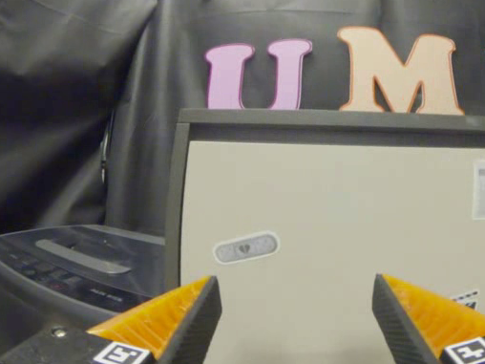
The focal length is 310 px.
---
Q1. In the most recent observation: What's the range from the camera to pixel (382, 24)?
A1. 674 mm

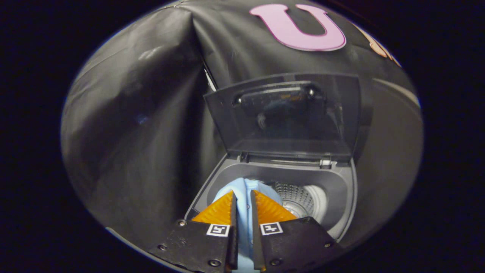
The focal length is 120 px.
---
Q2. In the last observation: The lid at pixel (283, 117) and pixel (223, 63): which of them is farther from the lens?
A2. pixel (223, 63)

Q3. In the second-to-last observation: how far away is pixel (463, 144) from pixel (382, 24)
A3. 656 mm

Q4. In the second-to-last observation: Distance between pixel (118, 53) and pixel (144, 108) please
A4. 201 mm

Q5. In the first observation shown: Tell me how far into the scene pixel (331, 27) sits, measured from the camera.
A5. 706 mm

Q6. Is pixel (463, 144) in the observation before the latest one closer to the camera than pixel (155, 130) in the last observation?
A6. yes

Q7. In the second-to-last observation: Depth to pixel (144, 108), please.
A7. 818 mm

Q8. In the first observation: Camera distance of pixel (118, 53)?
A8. 772 mm

